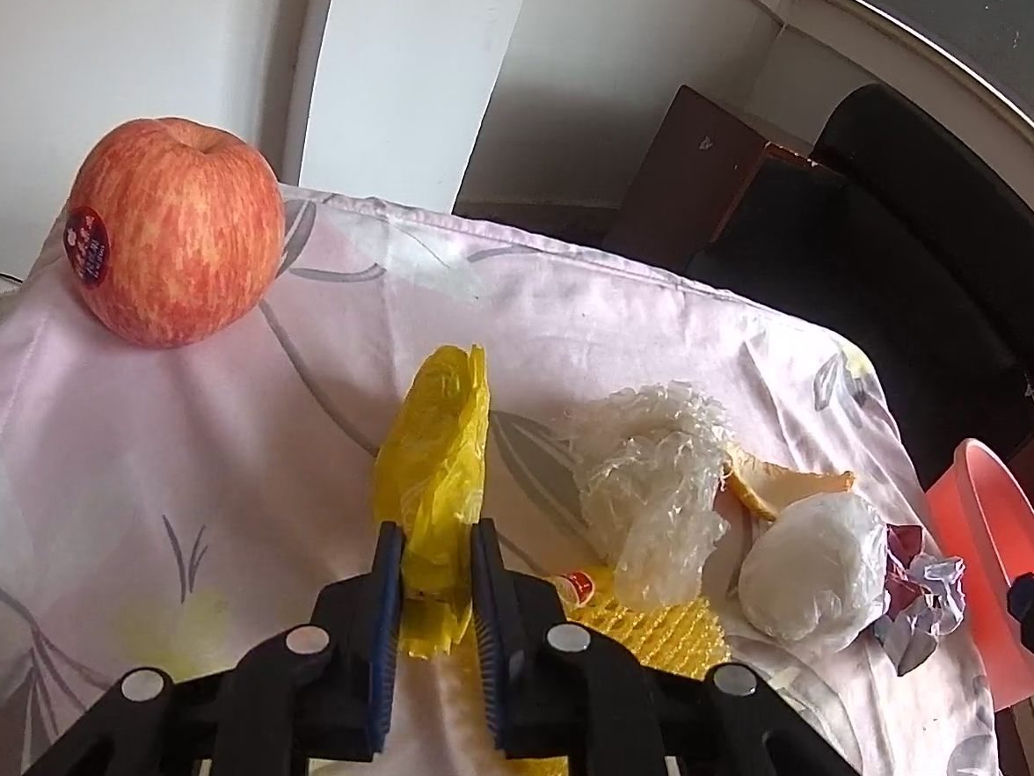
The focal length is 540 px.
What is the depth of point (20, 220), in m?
0.610
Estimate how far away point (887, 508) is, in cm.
22.9
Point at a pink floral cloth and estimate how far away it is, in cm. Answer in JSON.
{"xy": [103, 509], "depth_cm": 13.5}
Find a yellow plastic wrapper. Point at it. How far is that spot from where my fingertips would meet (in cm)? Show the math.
Where the fingertips would meet: pixel (438, 543), depth ~ 13.1 cm
Yellow plastic wrapper: pixel (435, 445), depth ~ 14.1 cm
Forward = object depth - fingertip depth = 14.1 - 13.1 = 1.0 cm
Right of the fingertips ~ -0.1 cm
Down from the fingertips ~ -2.4 cm
Distance = sqrt(forward**2 + right**2 + down**2) = sqrt(1.0**2 + (-0.1)**2 + (-2.4)**2) = 2.6 cm
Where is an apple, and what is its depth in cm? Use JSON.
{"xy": [171, 239], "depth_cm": 14.2}
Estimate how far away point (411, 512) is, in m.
0.125
